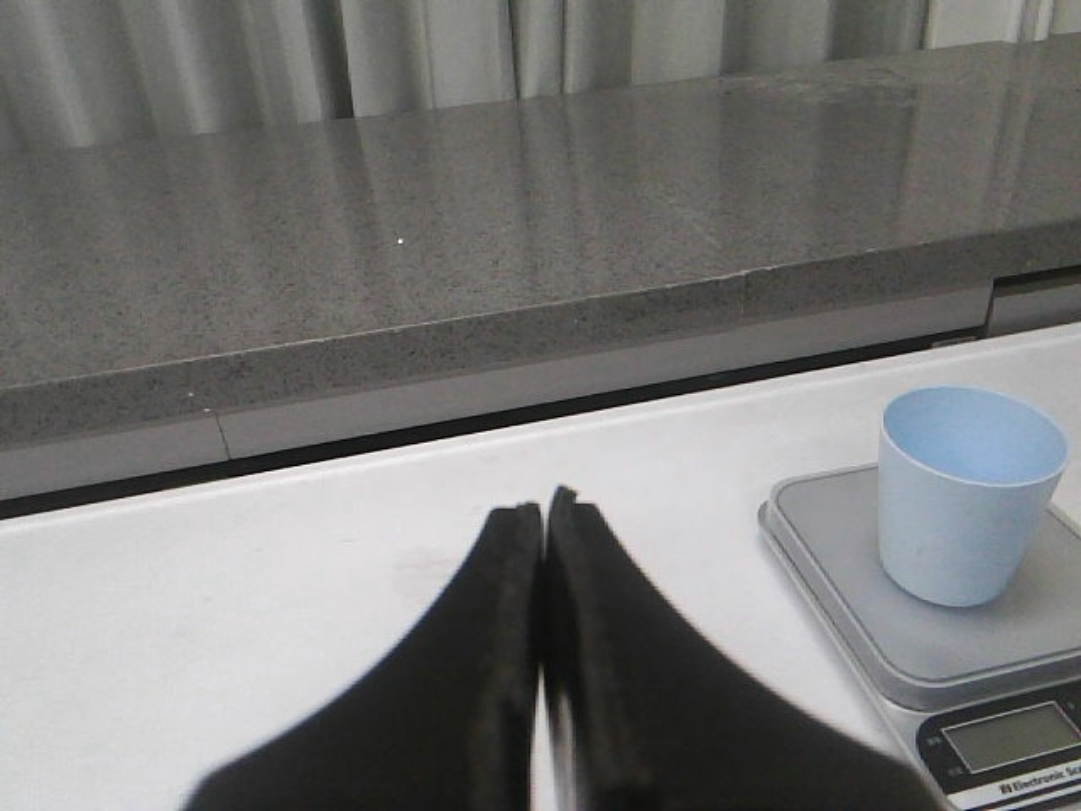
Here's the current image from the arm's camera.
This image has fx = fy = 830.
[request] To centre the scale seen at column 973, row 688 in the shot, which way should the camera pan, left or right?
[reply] right
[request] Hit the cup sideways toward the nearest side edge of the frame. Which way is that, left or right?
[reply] right
